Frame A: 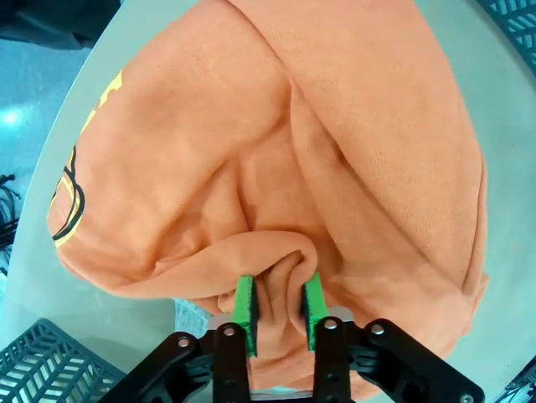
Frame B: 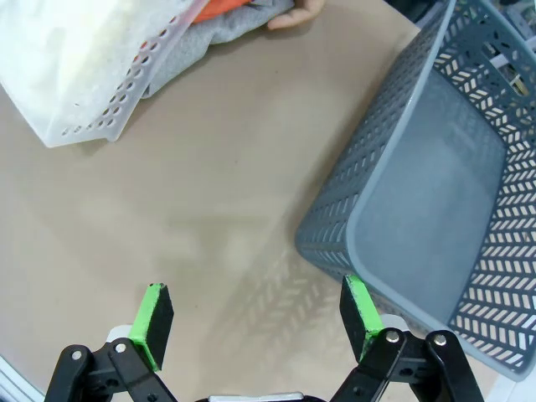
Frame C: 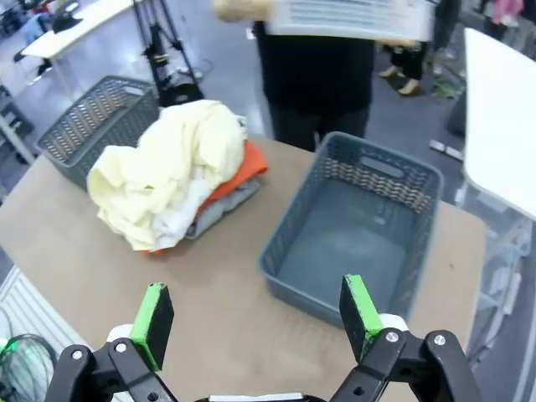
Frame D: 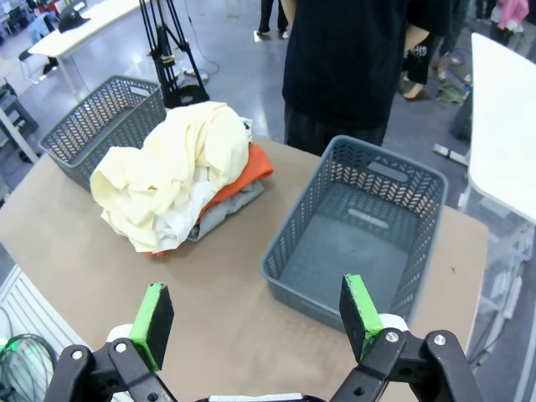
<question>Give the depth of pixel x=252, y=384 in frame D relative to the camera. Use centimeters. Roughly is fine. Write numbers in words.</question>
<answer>forty-three centimetres</answer>
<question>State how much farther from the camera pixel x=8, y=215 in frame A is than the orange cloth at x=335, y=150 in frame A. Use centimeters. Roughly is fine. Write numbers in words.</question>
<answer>one hundred three centimetres</answer>
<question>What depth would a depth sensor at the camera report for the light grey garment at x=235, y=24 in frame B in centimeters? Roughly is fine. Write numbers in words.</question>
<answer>twenty-three centimetres</answer>
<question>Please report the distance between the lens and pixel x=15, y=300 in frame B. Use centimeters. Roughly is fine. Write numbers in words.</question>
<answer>twenty centimetres</answer>
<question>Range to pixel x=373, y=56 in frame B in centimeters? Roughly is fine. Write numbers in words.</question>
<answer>thirty centimetres</answer>
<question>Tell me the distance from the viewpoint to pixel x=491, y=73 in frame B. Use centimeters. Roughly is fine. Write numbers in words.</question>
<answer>twenty-six centimetres</answer>
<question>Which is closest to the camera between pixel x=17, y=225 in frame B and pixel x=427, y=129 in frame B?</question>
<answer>pixel x=17, y=225 in frame B</answer>
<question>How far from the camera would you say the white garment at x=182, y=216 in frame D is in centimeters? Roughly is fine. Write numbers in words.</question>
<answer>fifty-one centimetres</answer>
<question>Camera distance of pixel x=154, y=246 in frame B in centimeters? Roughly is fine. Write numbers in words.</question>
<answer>twenty-three centimetres</answer>
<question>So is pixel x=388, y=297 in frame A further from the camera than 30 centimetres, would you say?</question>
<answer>no</answer>
